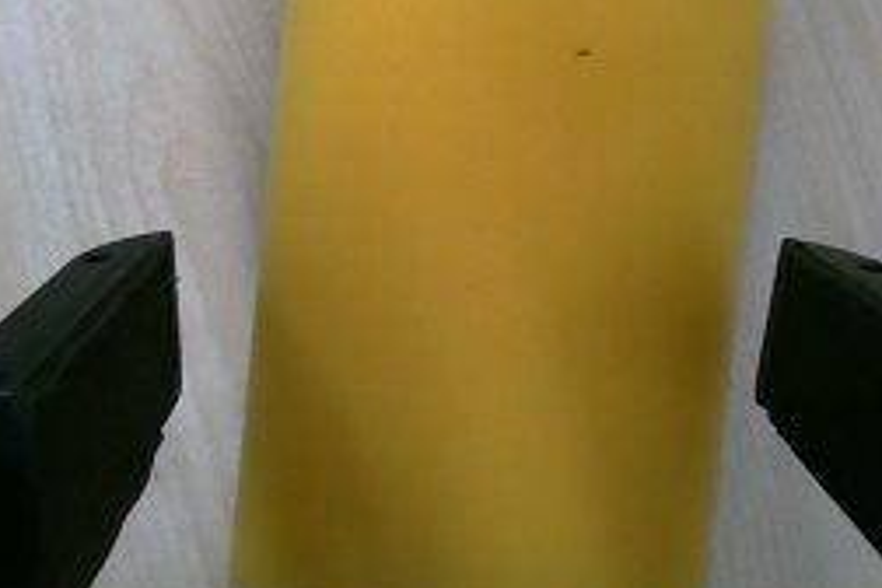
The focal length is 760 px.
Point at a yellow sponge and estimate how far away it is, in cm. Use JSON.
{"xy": [512, 253], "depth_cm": 11.2}
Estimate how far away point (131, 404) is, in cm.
8.0
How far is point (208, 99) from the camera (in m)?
0.142
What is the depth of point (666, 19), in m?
0.112
